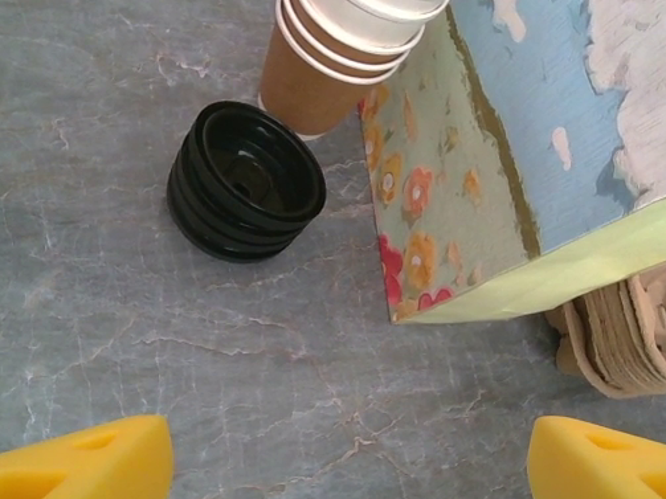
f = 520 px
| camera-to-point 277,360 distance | 0.331 m |
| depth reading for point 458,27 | 0.313 m |
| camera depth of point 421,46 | 0.354 m |
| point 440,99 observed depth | 0.331 m |
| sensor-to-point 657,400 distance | 0.451 m |
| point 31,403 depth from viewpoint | 0.272 m |
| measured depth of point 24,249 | 0.296 m |
